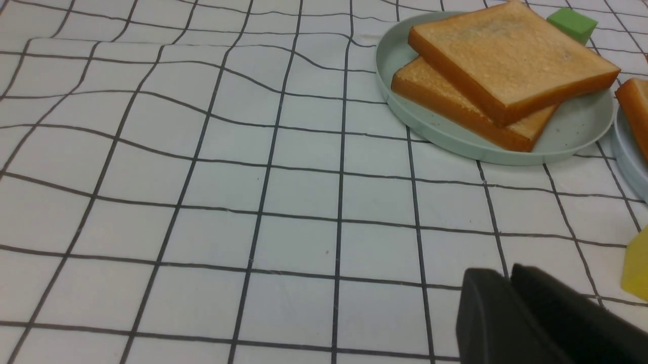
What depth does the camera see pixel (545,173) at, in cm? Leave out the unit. 32
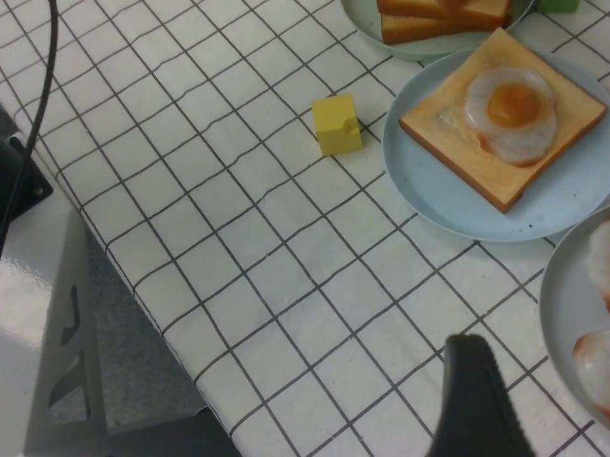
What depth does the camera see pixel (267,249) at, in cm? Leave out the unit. 47
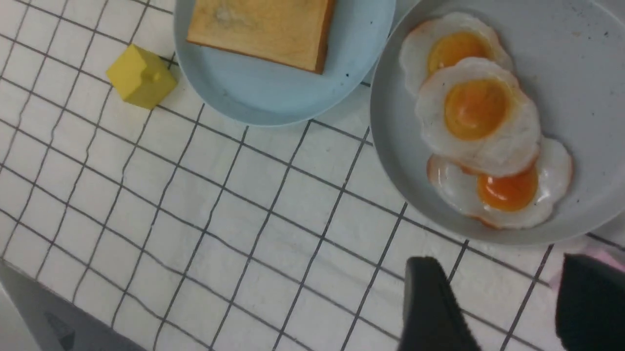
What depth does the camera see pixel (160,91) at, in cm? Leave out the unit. 39
